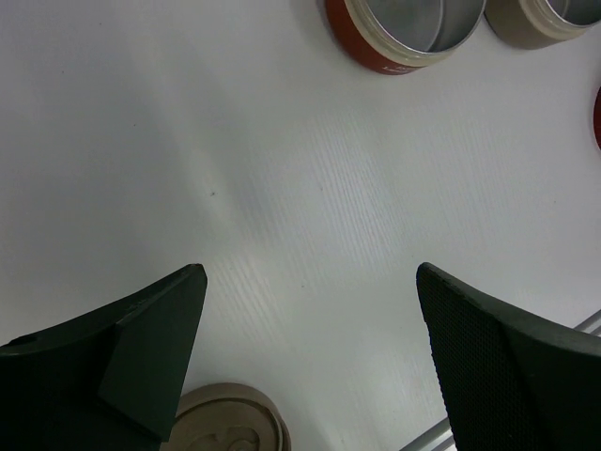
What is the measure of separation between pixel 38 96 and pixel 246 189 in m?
0.144

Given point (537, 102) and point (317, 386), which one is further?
point (537, 102)

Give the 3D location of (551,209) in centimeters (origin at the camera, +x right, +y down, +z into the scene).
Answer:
(26.4, -1.8, 38.9)

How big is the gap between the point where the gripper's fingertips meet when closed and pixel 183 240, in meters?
0.150

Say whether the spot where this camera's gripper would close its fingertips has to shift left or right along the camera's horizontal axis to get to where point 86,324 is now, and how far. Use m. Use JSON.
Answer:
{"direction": "left", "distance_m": 0.052}

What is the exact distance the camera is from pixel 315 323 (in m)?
0.312

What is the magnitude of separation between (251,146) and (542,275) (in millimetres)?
343

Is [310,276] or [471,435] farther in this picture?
[310,276]

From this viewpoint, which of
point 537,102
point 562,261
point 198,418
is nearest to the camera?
point 198,418

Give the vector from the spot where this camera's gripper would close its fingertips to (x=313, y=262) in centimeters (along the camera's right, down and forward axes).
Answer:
(0.6, 1.1, 15.6)

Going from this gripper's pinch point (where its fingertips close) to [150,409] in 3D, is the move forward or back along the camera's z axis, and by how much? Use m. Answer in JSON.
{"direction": "back", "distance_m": 0.048}

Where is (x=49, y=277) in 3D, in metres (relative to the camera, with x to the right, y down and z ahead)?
(-0.171, 0.034, 0.243)

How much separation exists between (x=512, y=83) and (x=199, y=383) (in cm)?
39.1

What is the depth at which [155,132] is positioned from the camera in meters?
0.254

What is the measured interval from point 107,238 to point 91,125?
0.076 m

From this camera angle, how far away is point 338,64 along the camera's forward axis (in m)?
0.292

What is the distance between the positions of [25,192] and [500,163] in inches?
15.51

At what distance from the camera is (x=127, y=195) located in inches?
9.95

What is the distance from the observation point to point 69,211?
0.794 feet

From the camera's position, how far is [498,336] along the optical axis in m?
0.084

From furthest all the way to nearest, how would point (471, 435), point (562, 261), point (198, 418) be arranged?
point (562, 261) > point (198, 418) > point (471, 435)

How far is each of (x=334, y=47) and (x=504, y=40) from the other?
0.571 ft

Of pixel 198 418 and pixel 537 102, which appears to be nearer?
pixel 198 418

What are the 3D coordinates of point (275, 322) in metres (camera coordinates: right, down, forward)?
(-0.024, 0.079, 0.300)

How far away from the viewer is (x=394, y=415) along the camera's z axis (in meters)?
0.353

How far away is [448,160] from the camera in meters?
0.338

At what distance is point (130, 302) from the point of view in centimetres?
10.2
